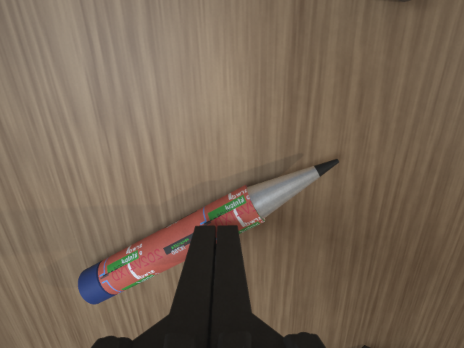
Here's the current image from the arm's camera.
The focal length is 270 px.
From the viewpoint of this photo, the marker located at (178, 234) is 0.12 metres away.
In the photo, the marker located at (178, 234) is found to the left of the gripper.
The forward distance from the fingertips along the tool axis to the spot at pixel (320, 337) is 0.03 metres.
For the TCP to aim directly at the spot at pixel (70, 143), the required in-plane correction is 0.06 metres left and 0.04 metres up.
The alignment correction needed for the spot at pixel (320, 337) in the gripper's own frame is 0.06 metres right and 0.09 metres down.
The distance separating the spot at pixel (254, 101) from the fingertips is 0.06 metres.
